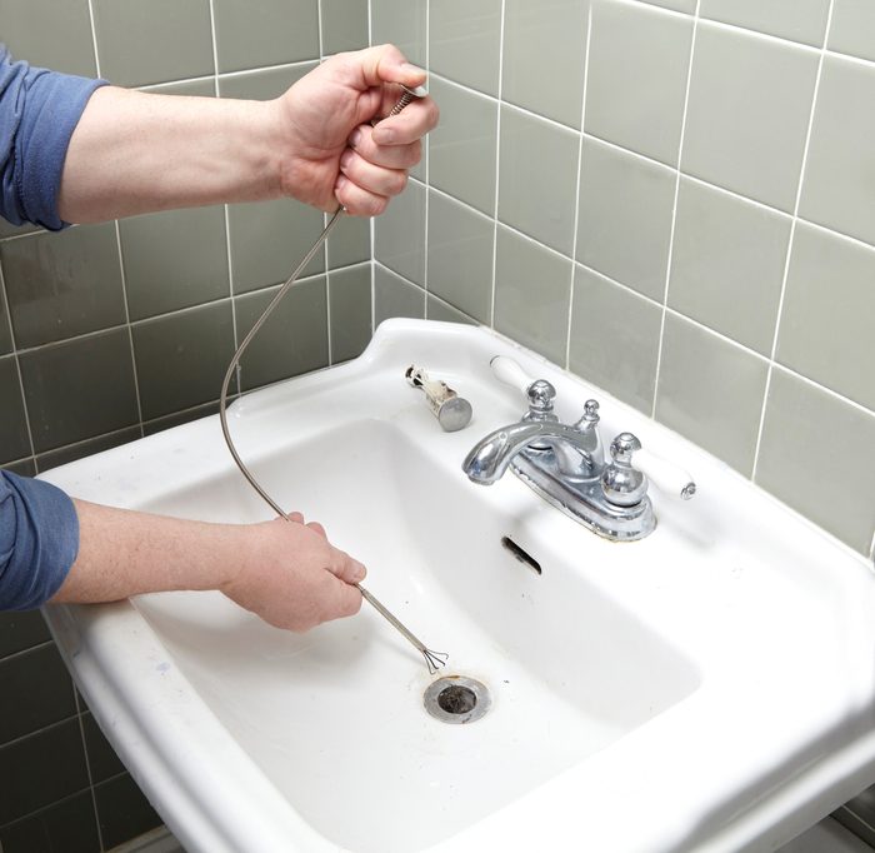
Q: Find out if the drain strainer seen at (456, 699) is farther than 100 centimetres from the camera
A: yes
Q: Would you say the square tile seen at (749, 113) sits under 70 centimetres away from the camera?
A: no
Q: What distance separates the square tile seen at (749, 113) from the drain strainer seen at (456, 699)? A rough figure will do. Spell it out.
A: fifty-eight centimetres
